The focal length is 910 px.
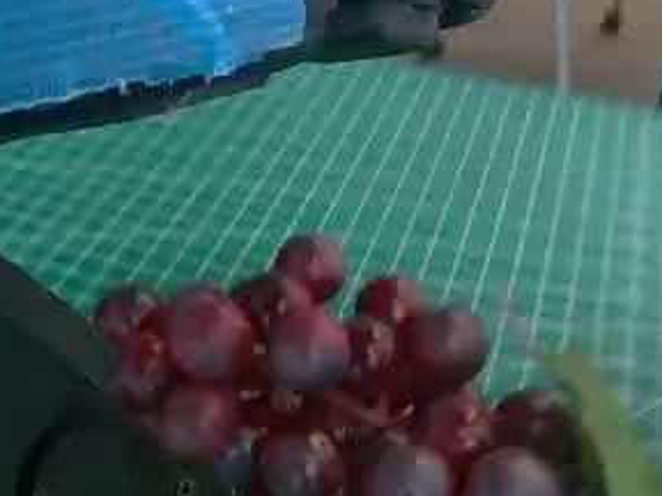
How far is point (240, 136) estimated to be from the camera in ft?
1.185

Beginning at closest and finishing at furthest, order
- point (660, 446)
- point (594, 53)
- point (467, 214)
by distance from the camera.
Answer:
point (660, 446), point (467, 214), point (594, 53)

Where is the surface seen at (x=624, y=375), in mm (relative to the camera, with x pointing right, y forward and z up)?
(87, 267, -38)

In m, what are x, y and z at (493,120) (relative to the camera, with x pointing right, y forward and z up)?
(0.069, 0.388, 0.055)

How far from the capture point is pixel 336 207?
1.068 ft

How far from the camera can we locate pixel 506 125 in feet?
1.262

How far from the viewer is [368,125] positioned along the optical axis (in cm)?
37.6

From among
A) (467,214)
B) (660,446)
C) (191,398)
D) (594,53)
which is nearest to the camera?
(191,398)

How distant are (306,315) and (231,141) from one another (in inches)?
7.09

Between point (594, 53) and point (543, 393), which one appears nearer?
point (543, 393)

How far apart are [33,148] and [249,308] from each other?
0.598 feet

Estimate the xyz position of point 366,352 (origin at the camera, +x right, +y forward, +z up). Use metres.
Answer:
(0.008, 0.199, -0.023)

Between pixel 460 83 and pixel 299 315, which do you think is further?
pixel 460 83

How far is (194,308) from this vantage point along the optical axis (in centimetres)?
19.0

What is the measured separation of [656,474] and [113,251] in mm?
184

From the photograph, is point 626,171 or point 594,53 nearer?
point 626,171

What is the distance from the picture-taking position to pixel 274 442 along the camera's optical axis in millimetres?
184

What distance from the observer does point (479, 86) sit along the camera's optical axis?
16.30 inches

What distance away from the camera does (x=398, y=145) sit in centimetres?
36.3

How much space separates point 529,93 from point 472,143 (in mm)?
60

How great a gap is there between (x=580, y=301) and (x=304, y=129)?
0.444ft

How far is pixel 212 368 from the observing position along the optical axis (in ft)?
0.610

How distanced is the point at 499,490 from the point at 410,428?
2.6 cm
